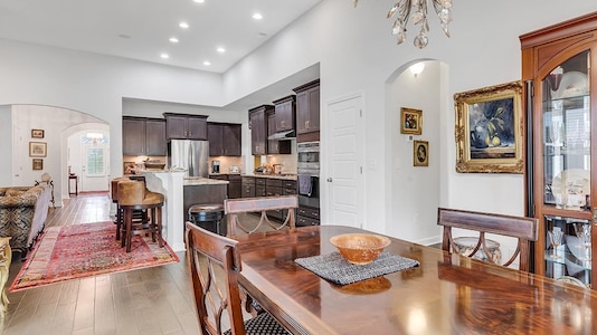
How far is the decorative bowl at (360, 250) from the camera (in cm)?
145.2
